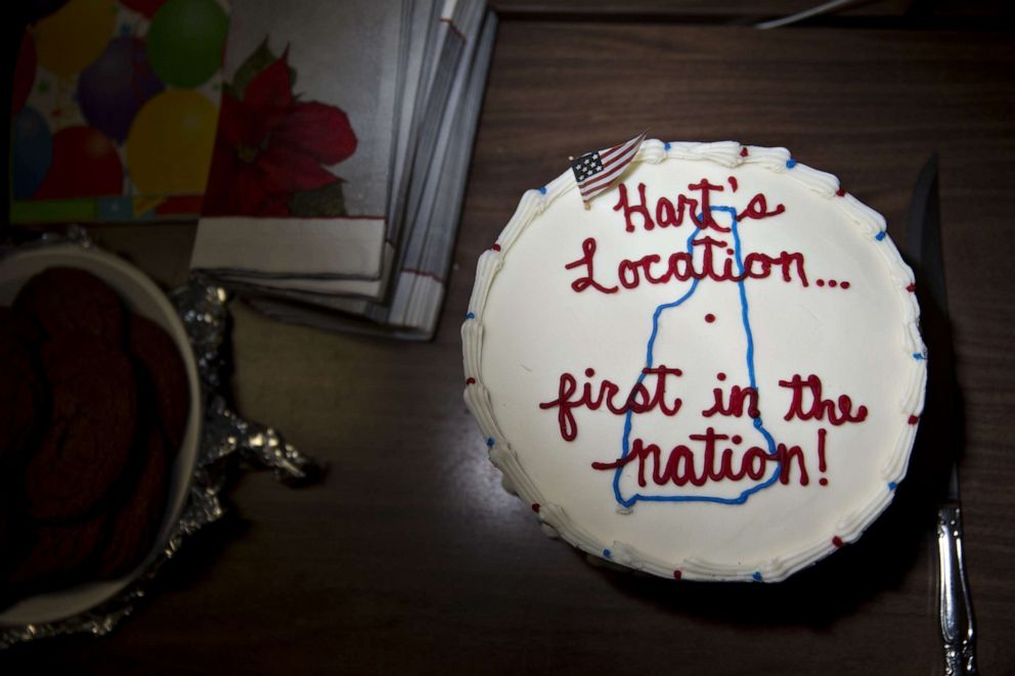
**Question:** please estimate depth for the flag toothpick near (603, 168)
(Unit: millimeters) Digits only.
**Answer:** 584

**Question:** please estimate depth for the round cake near (699, 361)
(Unit: millimeters) Digits only.
**Answer:** 573

**Question:** please estimate depth for the chocolate cookie near (82, 426)
(Unit: millimeters) Digits only.
**Answer:** 620

**Question:** please estimate depth for point (172, 349)
(Unit: millimeters) Digits only.
**Answer:** 668

**Question:** please estimate depth for point (782, 546)
(Unit: millimeters) Digits only.
**Answer:** 565

**Question:** please estimate depth for point (561, 102)
(Unit: millimeters) Digits only.
**Answer:** 715

**Question:** What's the depth to point (986, 353) in millimeters? Digits only.
**Answer:** 667

**Question:** I want to know how far point (986, 353) is from the flag toothpick near (603, 168). (Unit: millimeters) Digits only.
**Answer:** 262

